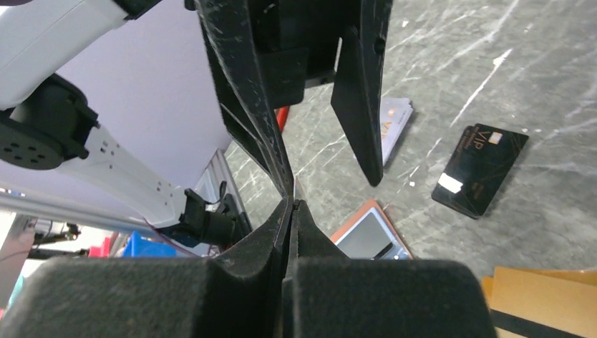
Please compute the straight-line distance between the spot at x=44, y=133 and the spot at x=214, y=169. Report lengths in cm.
50.3 cm
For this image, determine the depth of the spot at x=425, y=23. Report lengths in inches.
16.9 in
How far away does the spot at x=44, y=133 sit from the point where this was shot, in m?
0.329 m
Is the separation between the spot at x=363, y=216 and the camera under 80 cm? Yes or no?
yes
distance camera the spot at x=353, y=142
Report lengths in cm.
20.5 cm
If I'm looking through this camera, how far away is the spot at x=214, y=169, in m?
0.829 m
